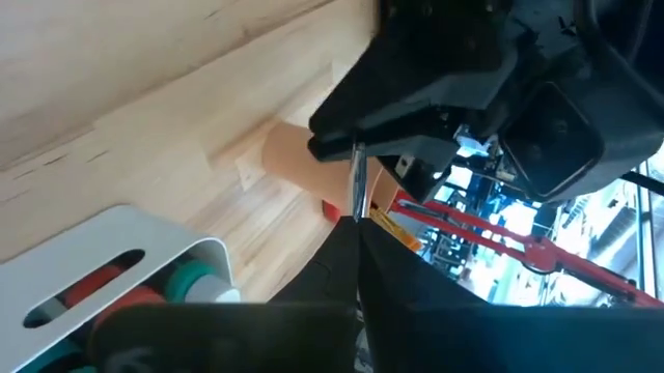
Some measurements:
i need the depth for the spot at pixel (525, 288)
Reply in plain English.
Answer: Close to 468.2 cm.
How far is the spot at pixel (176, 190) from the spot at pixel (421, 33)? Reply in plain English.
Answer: My estimate is 21.8 cm.
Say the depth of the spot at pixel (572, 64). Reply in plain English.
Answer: The spot at pixel (572, 64) sits about 15.5 cm away.
